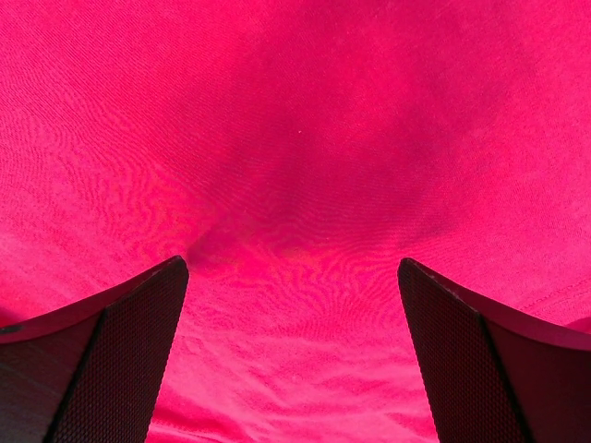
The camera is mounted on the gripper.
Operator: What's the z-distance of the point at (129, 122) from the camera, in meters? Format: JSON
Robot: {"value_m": 0.118}
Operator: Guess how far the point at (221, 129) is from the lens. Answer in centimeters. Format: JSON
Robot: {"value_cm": 12.1}
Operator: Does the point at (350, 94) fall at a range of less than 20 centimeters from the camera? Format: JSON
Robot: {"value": true}
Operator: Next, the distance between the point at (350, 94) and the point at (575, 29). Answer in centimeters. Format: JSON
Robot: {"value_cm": 7.1}
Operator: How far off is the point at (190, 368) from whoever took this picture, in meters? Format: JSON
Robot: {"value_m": 0.184}
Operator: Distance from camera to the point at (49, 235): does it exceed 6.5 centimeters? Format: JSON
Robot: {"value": true}
